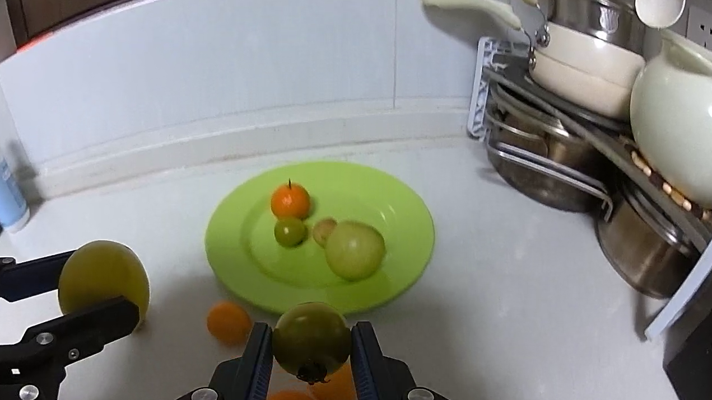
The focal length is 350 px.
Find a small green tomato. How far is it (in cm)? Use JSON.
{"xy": [311, 338], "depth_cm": 11.0}
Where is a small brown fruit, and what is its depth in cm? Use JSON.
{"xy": [324, 230], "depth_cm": 30.9}
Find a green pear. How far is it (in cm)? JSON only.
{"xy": [354, 250], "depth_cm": 26.8}
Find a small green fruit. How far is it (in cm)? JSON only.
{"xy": [290, 232], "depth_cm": 31.5}
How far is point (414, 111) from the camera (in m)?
0.463
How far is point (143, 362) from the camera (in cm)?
24.5
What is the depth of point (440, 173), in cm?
41.8
